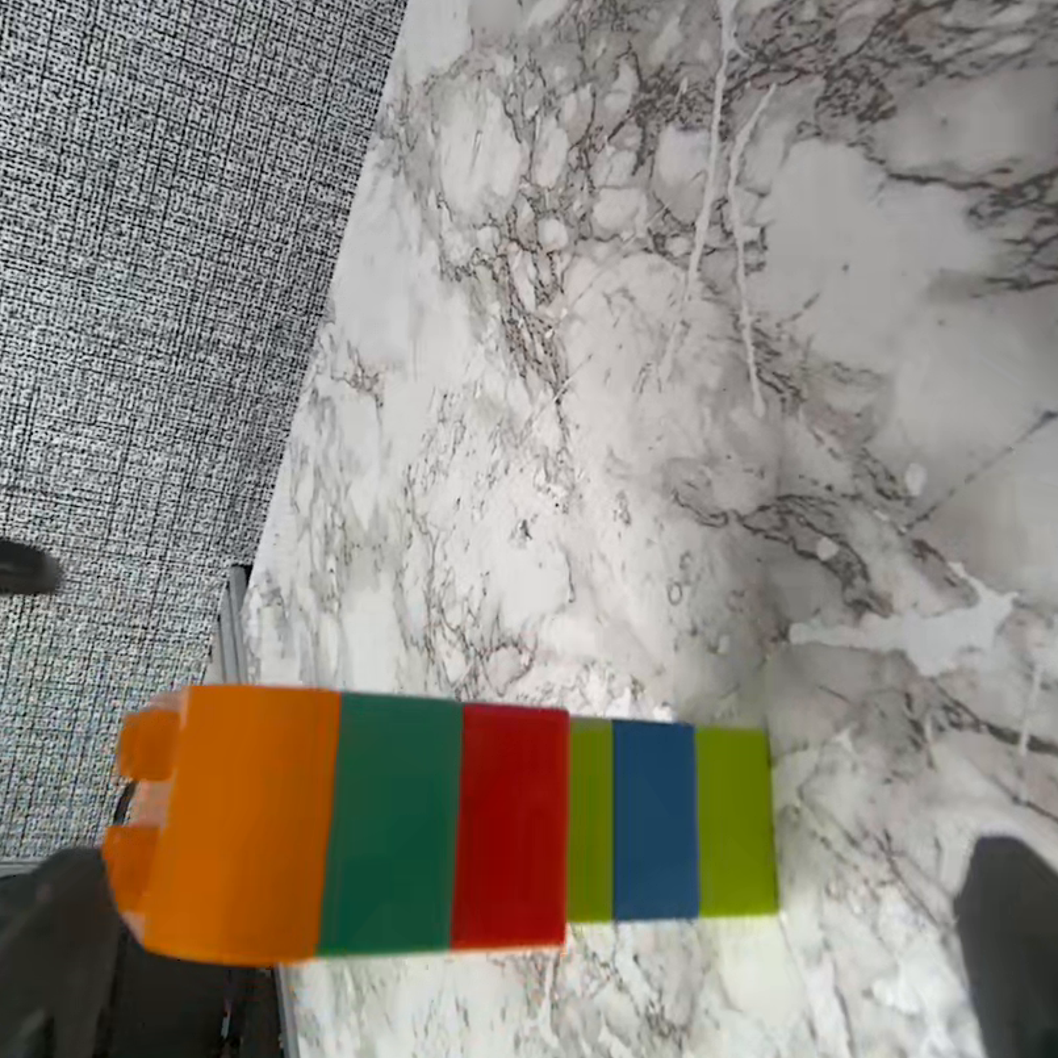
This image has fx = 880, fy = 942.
breadth of the green brick located at [397, 776] = 2.0 cm
the green brick located at [397, 776] z-depth = 13.7 cm
